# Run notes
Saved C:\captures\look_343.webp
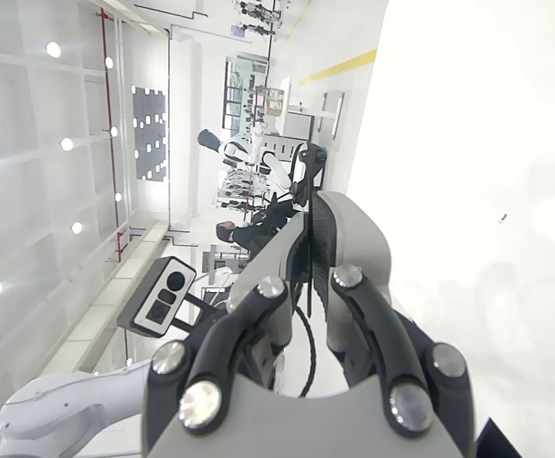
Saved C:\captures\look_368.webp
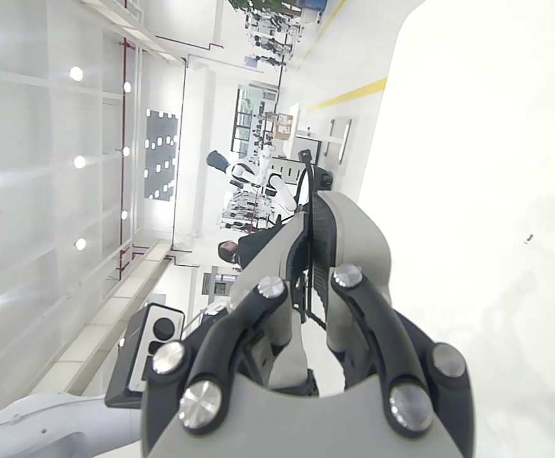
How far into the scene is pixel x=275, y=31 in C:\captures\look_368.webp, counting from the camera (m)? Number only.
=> 6.05
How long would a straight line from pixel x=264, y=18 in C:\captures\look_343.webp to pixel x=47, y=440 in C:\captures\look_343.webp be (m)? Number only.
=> 7.52
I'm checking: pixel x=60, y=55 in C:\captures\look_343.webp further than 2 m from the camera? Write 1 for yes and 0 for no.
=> 1
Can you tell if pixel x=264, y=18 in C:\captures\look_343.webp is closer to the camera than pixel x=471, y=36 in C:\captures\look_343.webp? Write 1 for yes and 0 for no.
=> 0
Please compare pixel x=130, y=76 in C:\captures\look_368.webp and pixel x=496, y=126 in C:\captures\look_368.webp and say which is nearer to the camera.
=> pixel x=496, y=126 in C:\captures\look_368.webp
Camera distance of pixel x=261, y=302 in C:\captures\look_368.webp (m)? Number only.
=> 0.08
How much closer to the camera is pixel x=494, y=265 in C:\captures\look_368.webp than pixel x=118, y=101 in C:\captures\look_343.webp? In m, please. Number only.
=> 6.58
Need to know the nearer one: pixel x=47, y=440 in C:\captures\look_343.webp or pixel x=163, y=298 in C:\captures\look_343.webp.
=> pixel x=163, y=298 in C:\captures\look_343.webp
